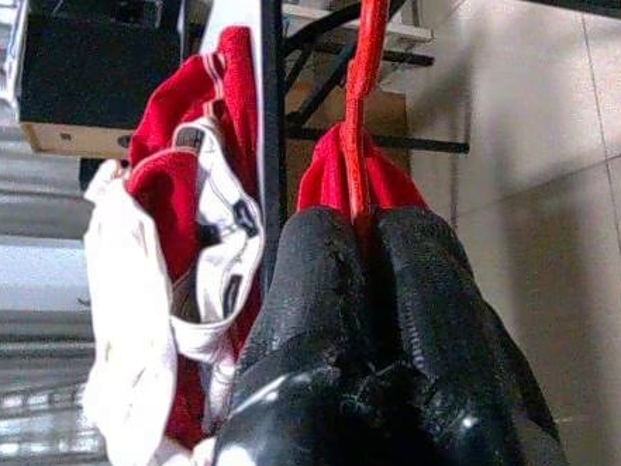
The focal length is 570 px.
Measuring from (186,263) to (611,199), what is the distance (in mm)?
767

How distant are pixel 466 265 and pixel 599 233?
1046 millimetres

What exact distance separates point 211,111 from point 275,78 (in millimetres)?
80

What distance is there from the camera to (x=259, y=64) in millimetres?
570

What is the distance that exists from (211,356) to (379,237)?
0.484 metres

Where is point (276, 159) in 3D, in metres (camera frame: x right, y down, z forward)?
(-0.033, -0.071, 0.549)

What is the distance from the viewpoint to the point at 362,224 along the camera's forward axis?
86 mm

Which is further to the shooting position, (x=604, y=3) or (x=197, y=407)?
(x=604, y=3)

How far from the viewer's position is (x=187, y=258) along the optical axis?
0.575 metres

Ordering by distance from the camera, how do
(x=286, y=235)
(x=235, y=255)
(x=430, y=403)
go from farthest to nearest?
(x=235, y=255) > (x=286, y=235) > (x=430, y=403)

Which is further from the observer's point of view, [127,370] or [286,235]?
[127,370]

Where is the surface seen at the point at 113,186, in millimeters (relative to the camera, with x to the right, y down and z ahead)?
(-205, -48, 591)

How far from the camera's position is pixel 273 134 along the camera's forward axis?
554 mm

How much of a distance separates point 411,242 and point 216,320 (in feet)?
1.530

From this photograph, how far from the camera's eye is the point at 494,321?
6.9 centimetres

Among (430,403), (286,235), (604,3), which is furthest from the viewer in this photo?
(604,3)

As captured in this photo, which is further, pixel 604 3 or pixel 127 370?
pixel 604 3

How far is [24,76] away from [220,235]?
79.7cm

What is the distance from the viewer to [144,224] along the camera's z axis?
557mm

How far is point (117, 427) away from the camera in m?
0.605

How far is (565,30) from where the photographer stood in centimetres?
106.0

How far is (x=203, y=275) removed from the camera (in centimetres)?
55.9

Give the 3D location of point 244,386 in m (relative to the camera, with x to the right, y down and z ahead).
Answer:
(-0.007, 0.017, 0.063)
